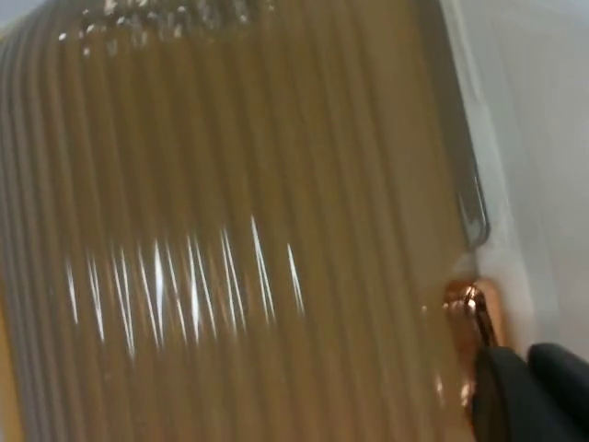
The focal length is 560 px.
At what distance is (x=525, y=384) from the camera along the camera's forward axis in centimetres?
12.1

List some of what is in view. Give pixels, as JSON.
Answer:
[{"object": "lid", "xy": [239, 239]}]

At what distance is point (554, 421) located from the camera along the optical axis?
110 millimetres
